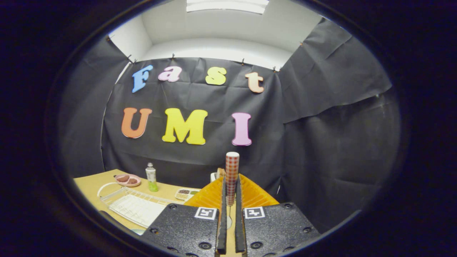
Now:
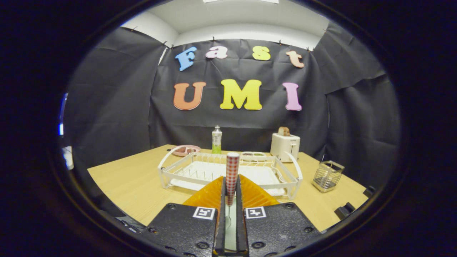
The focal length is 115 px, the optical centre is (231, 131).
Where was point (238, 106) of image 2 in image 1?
[180, 140]
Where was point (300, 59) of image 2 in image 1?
[260, 82]
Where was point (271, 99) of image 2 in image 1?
[217, 132]
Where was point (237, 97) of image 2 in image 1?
[180, 130]
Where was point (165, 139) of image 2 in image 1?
[116, 163]
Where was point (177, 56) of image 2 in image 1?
[134, 74]
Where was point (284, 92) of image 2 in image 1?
[233, 124]
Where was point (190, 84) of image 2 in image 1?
[138, 110]
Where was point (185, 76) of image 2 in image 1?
[135, 100]
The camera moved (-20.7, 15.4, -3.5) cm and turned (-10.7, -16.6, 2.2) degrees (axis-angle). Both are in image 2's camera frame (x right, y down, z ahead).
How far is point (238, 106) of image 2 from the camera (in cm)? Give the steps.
In image 1: (180, 140)
Lens distortion: too large to triangulate
Depth ≈ 92.1 cm
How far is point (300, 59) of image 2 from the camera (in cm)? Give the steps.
In image 1: (260, 82)
Lens distortion: too large to triangulate
Depth ≈ 84.9 cm
